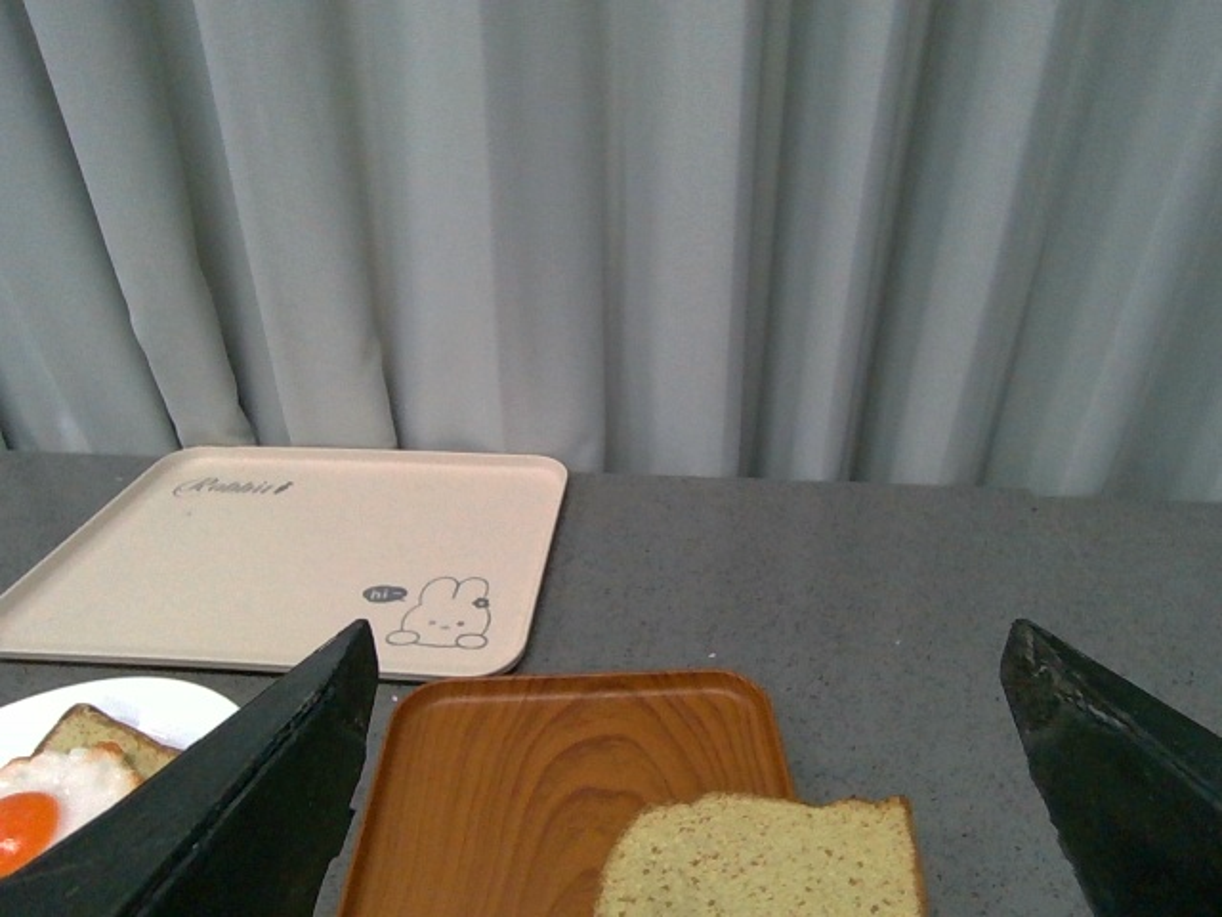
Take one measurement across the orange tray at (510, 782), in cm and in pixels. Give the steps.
True size: about 22.2 cm
Edges: (369, 801), (791, 788)
Apparent size = sqrt((791 - 369)^2 + (801 - 788)^2) = 422 px
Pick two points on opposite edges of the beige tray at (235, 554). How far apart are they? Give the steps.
True size: about 37.6 cm
Edges: (56, 550), (542, 571)
Apparent size = sqrt((542 - 56)^2 + (571 - 550)^2) = 486 px
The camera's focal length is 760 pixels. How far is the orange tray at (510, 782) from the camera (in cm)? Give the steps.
Distance = focal length * true size / apparent size = 760 * 22.2 / 422 = 40.0 cm
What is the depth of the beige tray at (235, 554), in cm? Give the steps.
Distance = focal length * true size / apparent size = 760 * 37.6 / 486 = 58.8 cm
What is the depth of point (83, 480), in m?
0.685
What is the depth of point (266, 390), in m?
0.686
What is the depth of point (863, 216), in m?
0.575
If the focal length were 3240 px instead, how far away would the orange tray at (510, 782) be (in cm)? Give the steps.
Distance = focal length * true size / apparent size = 3240 * 22.2 / 422 = 170.4 cm
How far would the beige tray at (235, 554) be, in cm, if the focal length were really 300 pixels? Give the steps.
Distance = focal length * true size / apparent size = 300 * 37.6 / 486 = 23.2 cm
